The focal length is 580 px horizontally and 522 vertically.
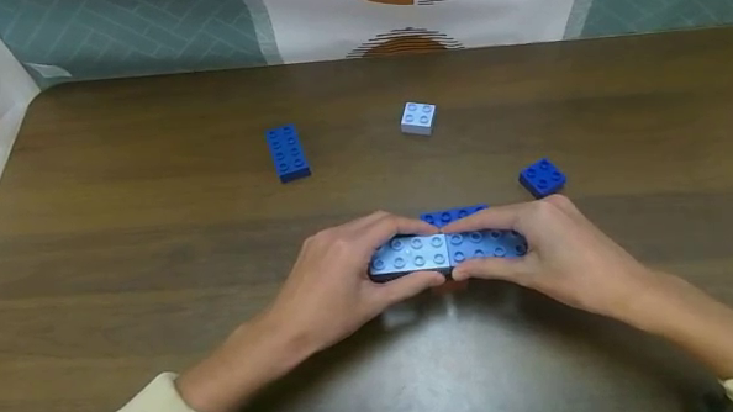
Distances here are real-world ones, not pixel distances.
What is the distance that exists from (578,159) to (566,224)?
7.58 inches

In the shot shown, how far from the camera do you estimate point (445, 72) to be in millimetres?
661

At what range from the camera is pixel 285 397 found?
1.680ft

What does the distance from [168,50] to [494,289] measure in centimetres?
45.6

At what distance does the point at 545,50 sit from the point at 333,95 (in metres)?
0.253

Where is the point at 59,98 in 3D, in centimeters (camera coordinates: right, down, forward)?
(-38.2, -14.8, 71.9)

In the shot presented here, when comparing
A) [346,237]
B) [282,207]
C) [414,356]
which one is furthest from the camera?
[282,207]

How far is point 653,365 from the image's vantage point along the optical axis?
485 mm

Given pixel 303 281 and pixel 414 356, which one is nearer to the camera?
pixel 303 281

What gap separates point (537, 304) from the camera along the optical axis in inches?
20.60

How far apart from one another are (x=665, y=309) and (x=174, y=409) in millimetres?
332

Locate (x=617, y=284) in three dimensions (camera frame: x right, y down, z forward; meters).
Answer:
(0.167, 0.058, 0.392)

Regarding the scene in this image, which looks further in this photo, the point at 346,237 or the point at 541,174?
the point at 541,174

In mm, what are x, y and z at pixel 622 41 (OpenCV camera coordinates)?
(294, -209, 646)

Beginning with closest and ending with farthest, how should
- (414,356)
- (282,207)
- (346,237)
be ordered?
1. (346,237)
2. (414,356)
3. (282,207)

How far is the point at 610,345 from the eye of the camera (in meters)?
0.497

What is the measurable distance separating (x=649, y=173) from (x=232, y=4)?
0.462 metres

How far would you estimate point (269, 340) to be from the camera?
1.425ft

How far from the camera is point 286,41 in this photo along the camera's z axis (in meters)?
0.644

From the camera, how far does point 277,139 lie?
0.613m

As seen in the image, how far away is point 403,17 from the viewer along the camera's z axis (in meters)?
0.615

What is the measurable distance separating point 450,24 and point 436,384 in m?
0.410
